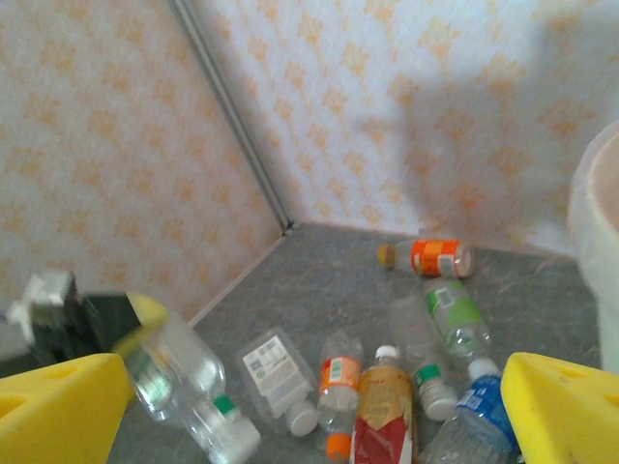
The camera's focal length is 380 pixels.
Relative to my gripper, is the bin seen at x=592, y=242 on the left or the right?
right

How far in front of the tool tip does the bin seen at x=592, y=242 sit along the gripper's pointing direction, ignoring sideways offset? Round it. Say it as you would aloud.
eleven centimetres

